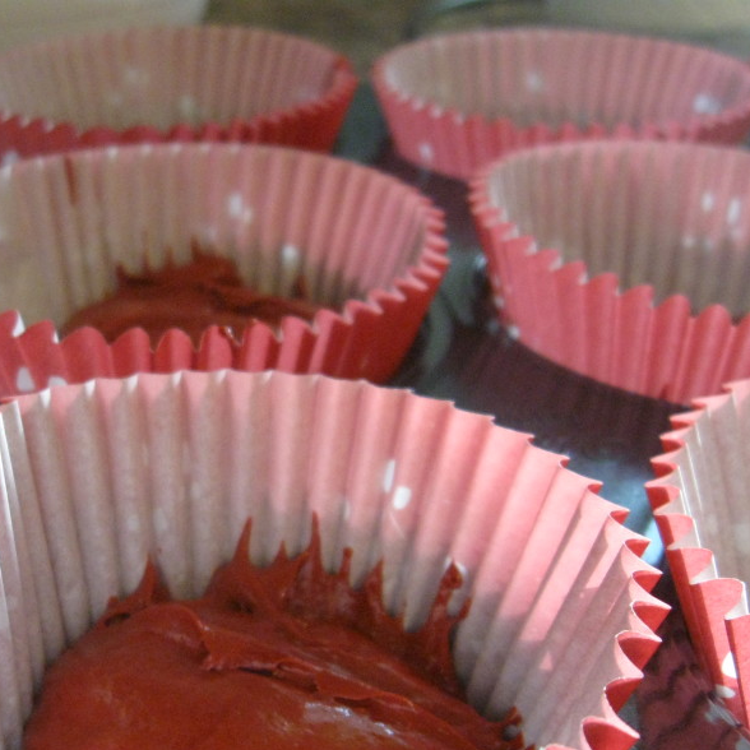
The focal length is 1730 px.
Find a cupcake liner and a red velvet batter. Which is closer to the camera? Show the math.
Cupcake liner: pixel (156, 218), depth ≈ 23.1 cm
Red velvet batter: pixel (255, 720), depth ≈ 15.7 cm
Depths: 15.7 < 23.1
Closer: red velvet batter
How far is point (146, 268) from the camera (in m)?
0.23
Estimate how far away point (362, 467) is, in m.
0.17
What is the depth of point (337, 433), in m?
0.17
